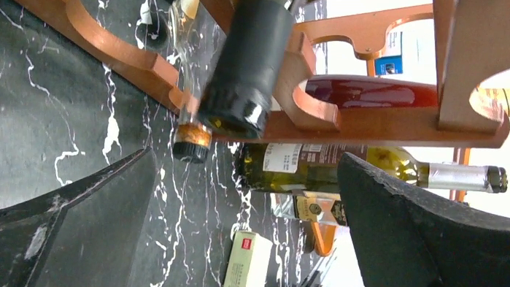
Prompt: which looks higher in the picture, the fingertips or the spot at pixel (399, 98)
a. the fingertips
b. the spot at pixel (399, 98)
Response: b. the spot at pixel (399, 98)

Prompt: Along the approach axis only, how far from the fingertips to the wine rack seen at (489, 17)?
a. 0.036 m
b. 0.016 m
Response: a. 0.036 m

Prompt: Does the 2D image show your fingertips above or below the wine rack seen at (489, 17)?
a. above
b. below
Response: b. below

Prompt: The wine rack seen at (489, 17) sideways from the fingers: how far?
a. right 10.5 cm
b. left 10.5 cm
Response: a. right 10.5 cm

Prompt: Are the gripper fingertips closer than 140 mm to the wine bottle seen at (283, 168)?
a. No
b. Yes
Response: a. No

